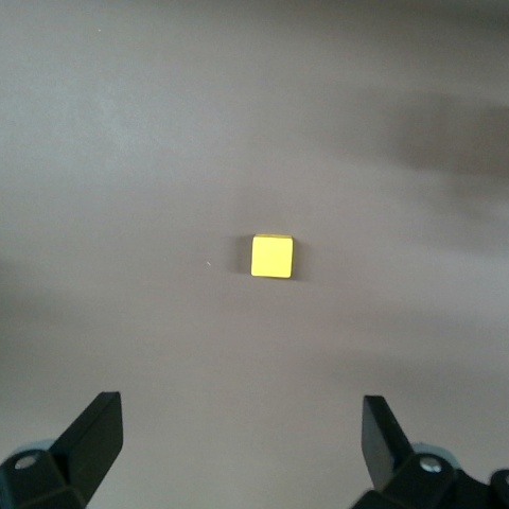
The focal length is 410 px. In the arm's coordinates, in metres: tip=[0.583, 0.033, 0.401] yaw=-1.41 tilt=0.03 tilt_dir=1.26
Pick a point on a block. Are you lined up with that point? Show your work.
Block: at (271, 258)
Spot straight below the gripper: (270, 275)
Error right in the picture ~ 0.002 m
Error up in the picture ~ 0.022 m
Picture right, in the arm's axes = (cos(yaw), sin(yaw)) = (cos(-1.41), sin(-1.41)) = (0.160, -0.987)
Picture up, in the arm's axes = (-sin(yaw), cos(yaw)) = (0.987, 0.160)
Move = error right * picture right + error up * picture up = 0.002 * (0.160, -0.987) + 0.022 * (0.987, 0.160) = (0.022, 0.002) m
Goal = tip + move = (0.583, 0.033) + (0.022, 0.002) = (0.605, 0.035) m
Length of the move = sqrt(0.022**2 + 0.002**2) = 0.022 m
Lined up (within 0.02 m)? 0.022 >= 0.02, so no
